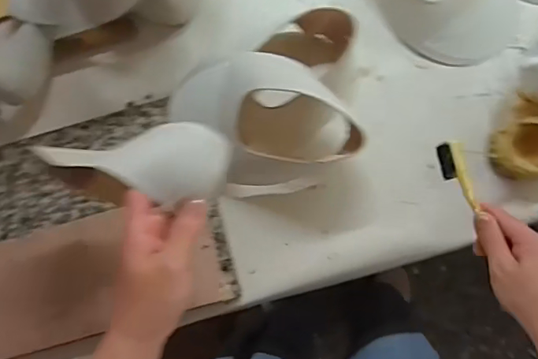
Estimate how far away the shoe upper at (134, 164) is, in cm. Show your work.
Edge pixels: (50, 166), (223, 136)
Physical span: about 14.4 cm
Span in the image = sqrt((223 - 50)^2 + (166 - 136)^2) = 176 px
Focal length: about 490 px
Depth = focal length * physical span / span in the image = 490 * 14.4 / 176 = 40.1 cm
